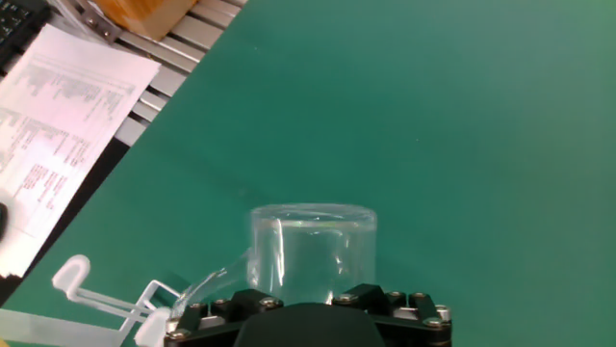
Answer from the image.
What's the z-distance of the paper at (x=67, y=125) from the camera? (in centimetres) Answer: Roughly 54.8 cm
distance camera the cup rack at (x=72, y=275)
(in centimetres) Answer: Roughly 29.7 cm
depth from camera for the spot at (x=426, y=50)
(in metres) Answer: Roughly 0.489 m
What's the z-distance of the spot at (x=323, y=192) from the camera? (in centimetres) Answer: Roughly 45.1 cm
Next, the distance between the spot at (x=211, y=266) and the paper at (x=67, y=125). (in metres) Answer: Roughly 0.276 m
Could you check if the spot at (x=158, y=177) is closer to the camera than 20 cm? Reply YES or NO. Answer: NO
